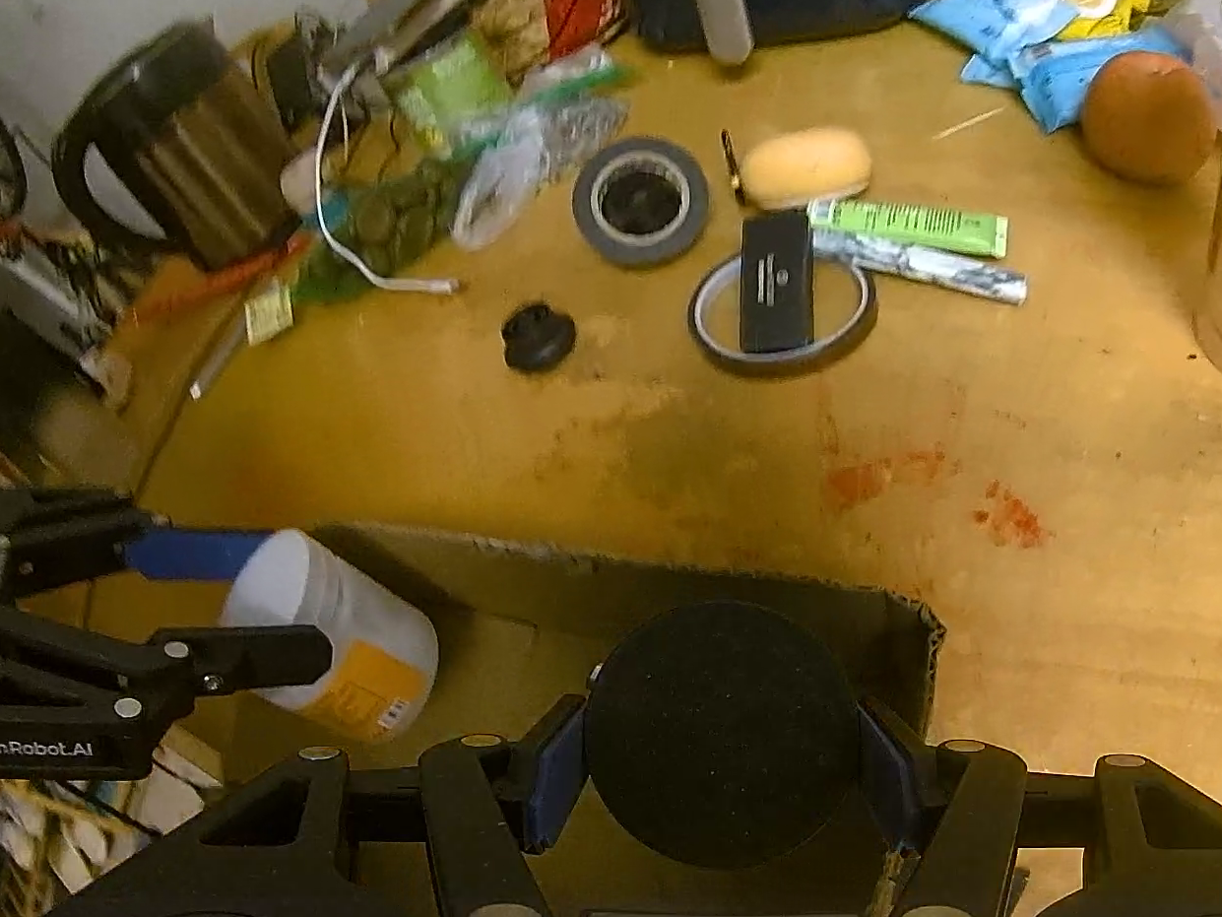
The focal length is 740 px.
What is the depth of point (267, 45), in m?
0.87
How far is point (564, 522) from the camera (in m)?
0.32
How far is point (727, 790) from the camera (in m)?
0.12
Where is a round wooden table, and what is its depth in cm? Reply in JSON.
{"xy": [1125, 539], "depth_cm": 24.7}
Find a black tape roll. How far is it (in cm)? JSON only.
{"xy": [639, 200], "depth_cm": 37.4}
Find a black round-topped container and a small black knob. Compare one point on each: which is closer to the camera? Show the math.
Black round-topped container: at (720, 731), depth ≈ 12.5 cm
Small black knob: at (539, 336), depth ≈ 35.9 cm
Depths: 12.5 < 35.9
Answer: black round-topped container
